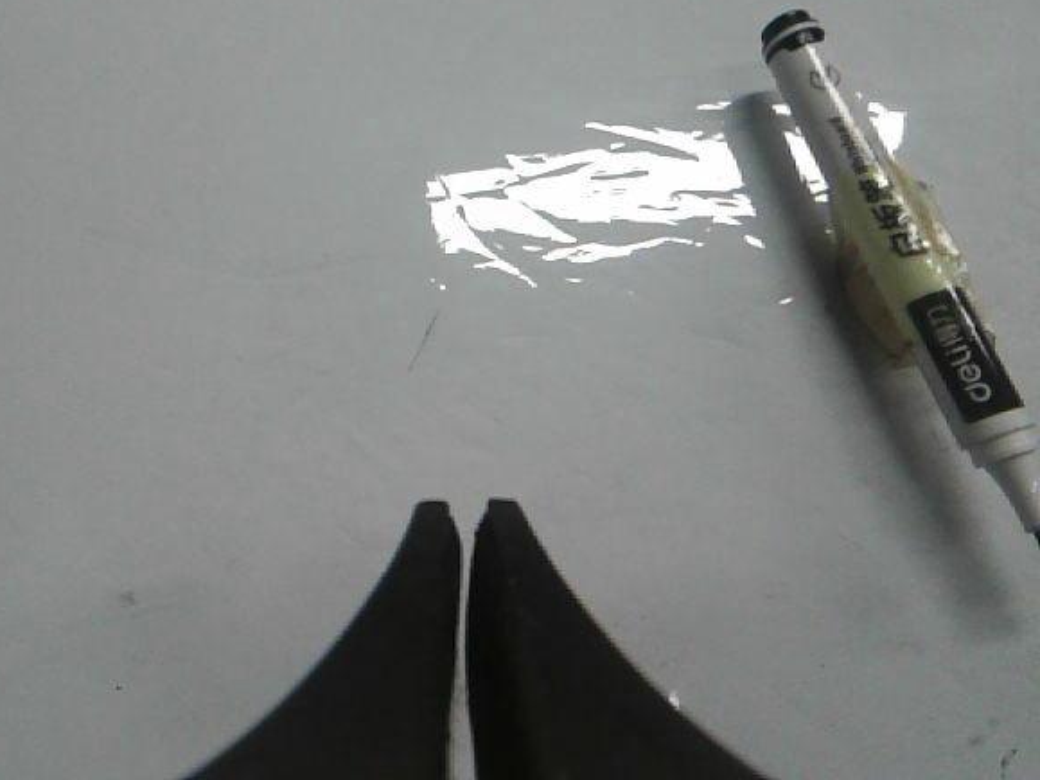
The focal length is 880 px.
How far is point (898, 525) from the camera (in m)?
0.199
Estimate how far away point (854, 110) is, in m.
0.213
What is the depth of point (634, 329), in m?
0.216
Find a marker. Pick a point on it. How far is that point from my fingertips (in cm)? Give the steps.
Where the fingertips would meet: at (463, 564), depth ≈ 11.6 cm
Marker: at (890, 230), depth ≈ 20.2 cm
Forward = object depth − fingertip depth = 20.2 − 11.6 = 8.6 cm
Right of the fingertips ≈ 9.6 cm
Down from the fingertips ≈ -5.2 cm
Straight-line distance = √(forward² + right² + down²) = √(8.6² + 9.6² + (-5.2)²) = 13.9 cm
